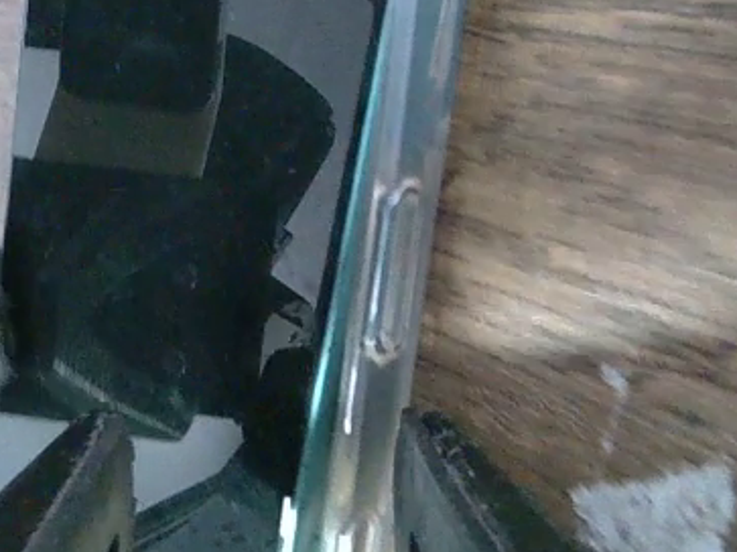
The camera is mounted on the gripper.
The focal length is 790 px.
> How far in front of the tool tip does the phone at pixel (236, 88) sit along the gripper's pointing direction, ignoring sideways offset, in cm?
approx. 2.2 cm
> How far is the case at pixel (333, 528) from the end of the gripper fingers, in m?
approx. 0.012 m
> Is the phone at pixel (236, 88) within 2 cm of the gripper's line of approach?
no
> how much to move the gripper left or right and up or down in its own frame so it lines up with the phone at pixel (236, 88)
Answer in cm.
left: 0.4 cm / up: 4.0 cm
